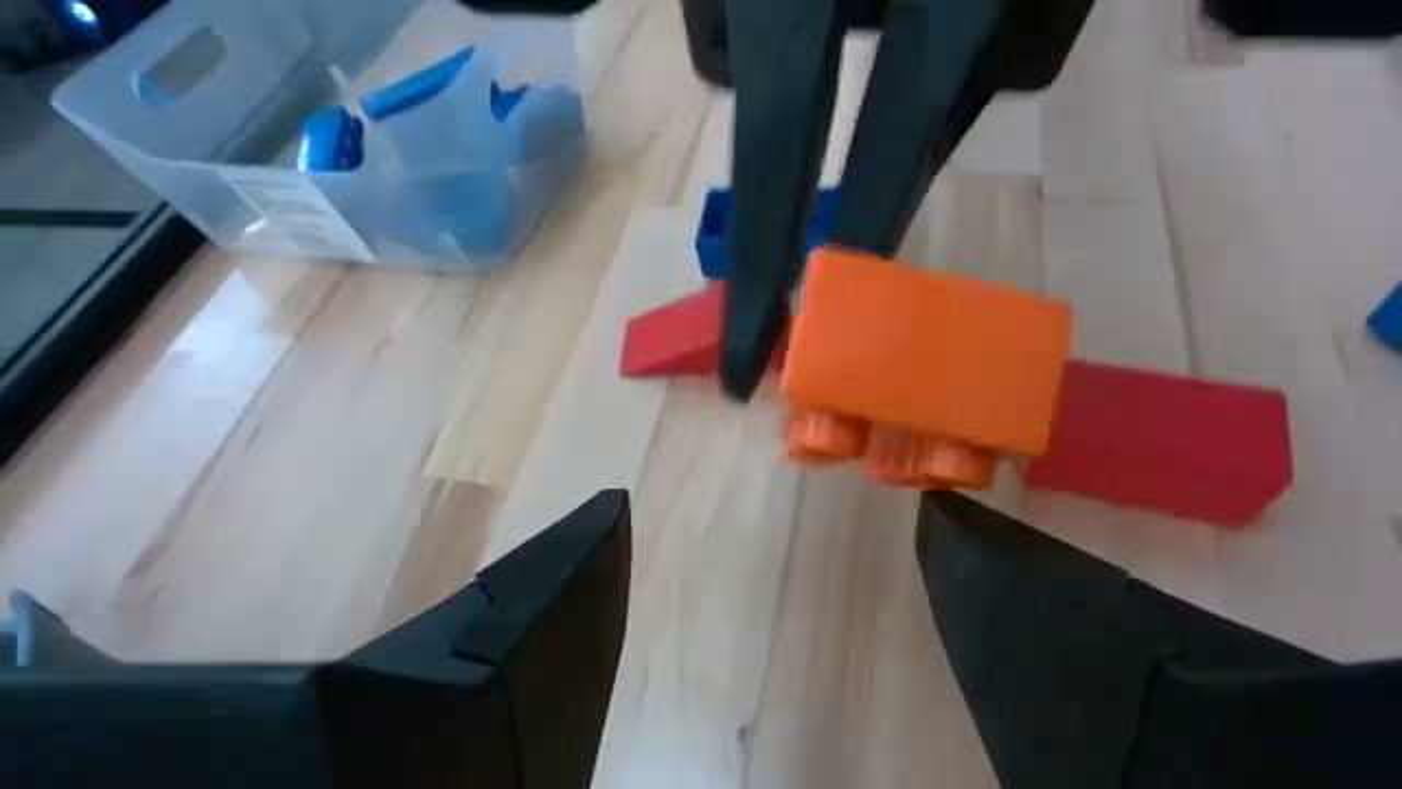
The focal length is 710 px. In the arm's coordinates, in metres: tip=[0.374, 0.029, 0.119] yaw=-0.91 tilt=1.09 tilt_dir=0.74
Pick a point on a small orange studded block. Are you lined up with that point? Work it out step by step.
Small orange studded block: at (927, 351)
Going straight down, the gripper lands at: (807, 738)
Gap right in the image ≈ 0.021 m
Gap up in the image ≈ 0.001 m
Image right, in the arm's axes = (cos(yaw), sin(yaw)) = (cos(-0.91), sin(-0.91)) = (0.614, -0.790)
Image up, in the arm's axes = (-sin(yaw), cos(yaw)) = (0.790, 0.614)
Move = gap right × image right + gap up × image up = 0.021 × (0.614, -0.790) + 0.001 × (0.790, 0.614) = (0.014, -0.016) m
New position = tip + move = (0.374, 0.029) + (0.014, -0.016) = (0.388, 0.013) m
Distance to move = √(0.014² + (-0.016)²) = 0.021 m
Lined up (within 0.02 m)? 0.021 ≥ 0.02, so no
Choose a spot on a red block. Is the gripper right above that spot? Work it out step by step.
Red block: at (1170, 441)
Going straight down, the gripper lands at: (807, 738)
Gap right in the image ≈ 0.104 m
Gap up in the image ≈ 0.059 m
Image right, in the arm's axes = (cos(yaw), sin(yaw)) = (cos(-0.91), sin(-0.91)) = (0.614, -0.790)
Image up, in the arm's axes = (-sin(yaw), cos(yaw)) = (0.790, 0.614)
Move = gap right × image right + gap up × image up = 0.104 × (0.614, -0.790) + 0.059 × (0.790, 0.614) = (0.110, -0.046) m
New position = tip + move = (0.374, 0.029) + (0.110, -0.046) = (0.484, -0.017) m
Distance to move = √(0.110² + (-0.046)²) = 0.119 m
Lined up (within 0.02 m)? 0.119 ≥ 0.02, so no
